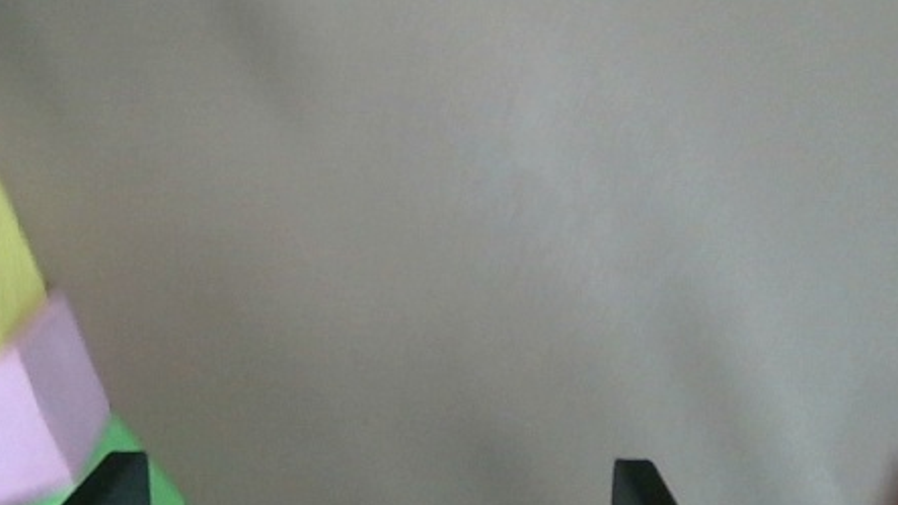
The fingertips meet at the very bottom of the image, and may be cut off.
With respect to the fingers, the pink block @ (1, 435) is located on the left.
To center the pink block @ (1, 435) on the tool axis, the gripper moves 15.9 centimeters left and 4.2 centimeters down.
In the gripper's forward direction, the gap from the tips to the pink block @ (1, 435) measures 13.8 centimeters.
